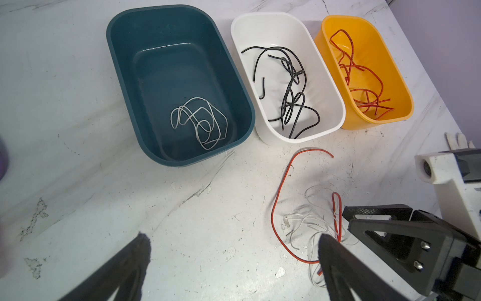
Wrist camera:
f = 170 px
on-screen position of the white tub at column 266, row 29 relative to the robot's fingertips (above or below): Above
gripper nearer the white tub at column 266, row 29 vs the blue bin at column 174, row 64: The blue bin
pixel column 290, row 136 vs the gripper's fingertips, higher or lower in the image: Higher
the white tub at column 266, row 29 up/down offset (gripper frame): Up 5.3 inches
